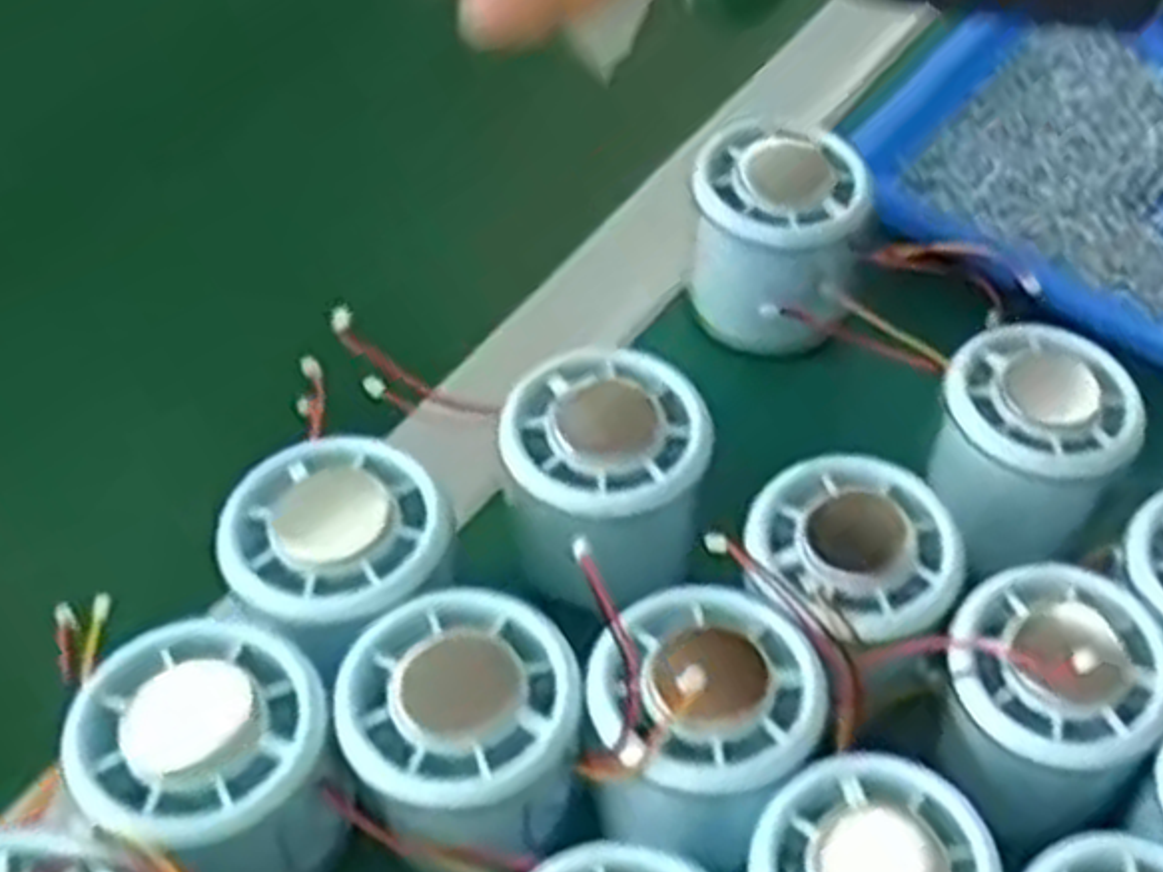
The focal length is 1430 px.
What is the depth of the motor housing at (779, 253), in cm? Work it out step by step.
Endpoints: (767, 121), (767, 357)
Real size ≈ 7.8 cm
Apparent size = 357 − 121 = 236 px
Distance from the camera = focal length × real size ÷ apparent size = 1430 × 7.8 ÷ 236 = 47.3 cm
